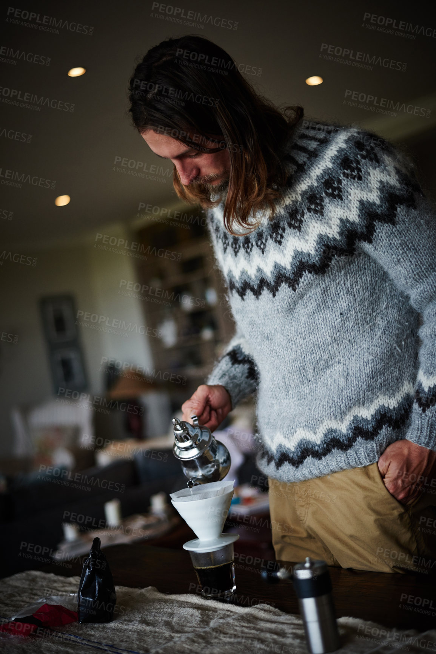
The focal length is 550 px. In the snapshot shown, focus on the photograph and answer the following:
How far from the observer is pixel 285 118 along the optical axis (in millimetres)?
1109

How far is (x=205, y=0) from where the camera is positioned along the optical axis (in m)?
2.82

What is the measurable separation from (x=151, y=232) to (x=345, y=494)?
6.09 meters

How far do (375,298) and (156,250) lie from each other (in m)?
5.89

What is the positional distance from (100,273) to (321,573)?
22.1 feet

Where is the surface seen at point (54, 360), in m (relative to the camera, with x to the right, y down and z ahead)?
(-2.01, 0.41, 6.80)

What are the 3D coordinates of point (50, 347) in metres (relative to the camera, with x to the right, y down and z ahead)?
(-2.05, 0.25, 6.78)

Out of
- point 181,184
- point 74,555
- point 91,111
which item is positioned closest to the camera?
point 181,184

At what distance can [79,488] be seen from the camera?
9.02 feet

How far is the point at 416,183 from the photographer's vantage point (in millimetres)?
898

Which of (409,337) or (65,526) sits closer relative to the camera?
(409,337)

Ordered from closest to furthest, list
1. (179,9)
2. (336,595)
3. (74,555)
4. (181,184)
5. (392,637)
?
(392,637)
(336,595)
(181,184)
(74,555)
(179,9)

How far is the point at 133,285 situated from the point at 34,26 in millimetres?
4262

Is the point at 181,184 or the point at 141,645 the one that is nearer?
the point at 141,645

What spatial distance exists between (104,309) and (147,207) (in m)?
1.58

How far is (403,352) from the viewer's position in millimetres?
950

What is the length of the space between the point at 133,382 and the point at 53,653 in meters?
5.19

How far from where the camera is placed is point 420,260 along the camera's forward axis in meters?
0.88

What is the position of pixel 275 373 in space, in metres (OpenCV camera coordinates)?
(0.11, 0.09, 1.03)

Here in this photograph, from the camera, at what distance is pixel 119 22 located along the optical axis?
111 inches

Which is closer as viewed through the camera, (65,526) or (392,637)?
(392,637)

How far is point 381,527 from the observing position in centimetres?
90

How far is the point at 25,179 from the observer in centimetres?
466
